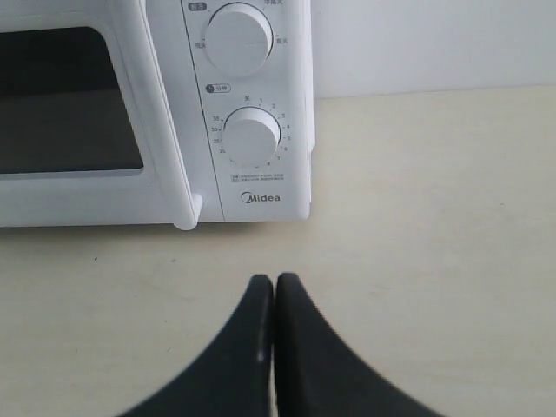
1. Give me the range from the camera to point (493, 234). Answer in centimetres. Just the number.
39.0
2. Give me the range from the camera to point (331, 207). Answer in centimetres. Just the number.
44.5
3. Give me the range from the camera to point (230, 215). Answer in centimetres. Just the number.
40.0
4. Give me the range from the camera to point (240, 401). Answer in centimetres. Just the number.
6.1
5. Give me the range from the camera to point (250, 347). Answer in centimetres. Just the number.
7.9
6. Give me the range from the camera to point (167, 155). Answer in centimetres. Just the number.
32.9
